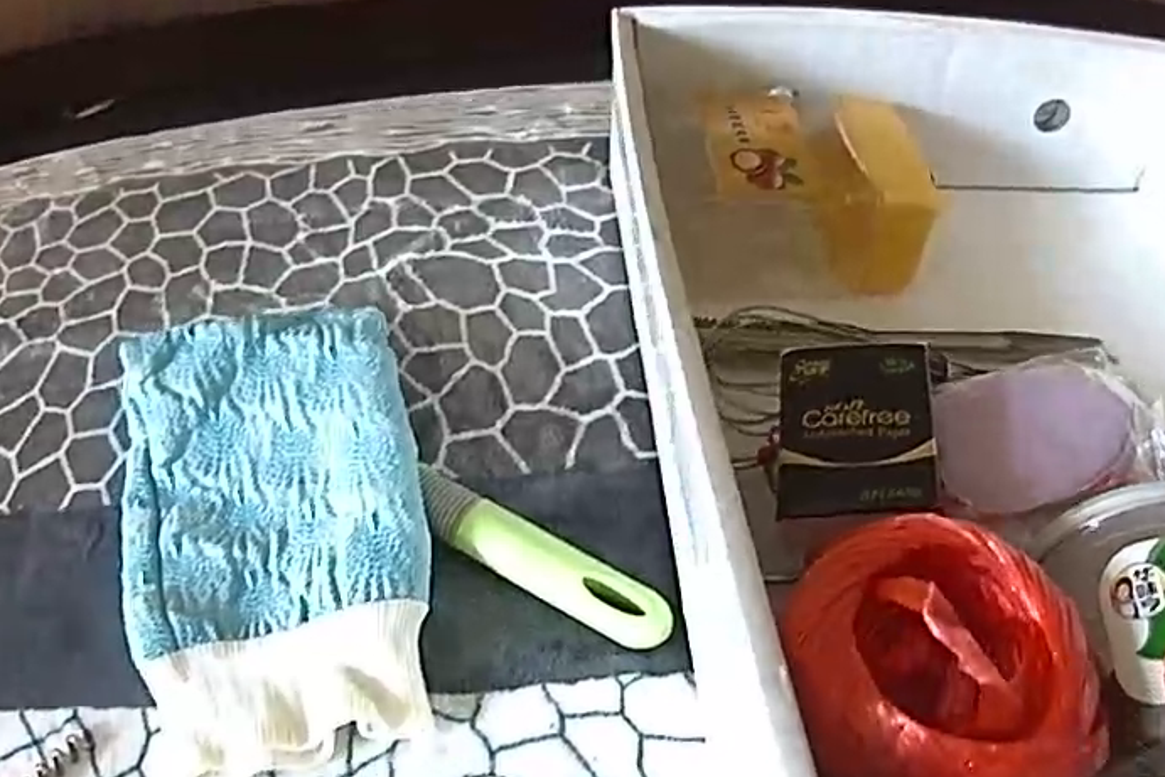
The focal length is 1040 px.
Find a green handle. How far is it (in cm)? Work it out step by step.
Position in the image: (498, 538)
Edges: (462, 517), (668, 636)
Span in pixels = √((668 - 462)² + (636 - 517)²) = 238 px
Actual span ≈ 8.5 cm
Depth = focal length × actual span / span in pixels = 1040 × 8.5 / 238 = 37.1 cm
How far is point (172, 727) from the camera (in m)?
0.310
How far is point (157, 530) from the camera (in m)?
0.354
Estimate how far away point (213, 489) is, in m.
0.368
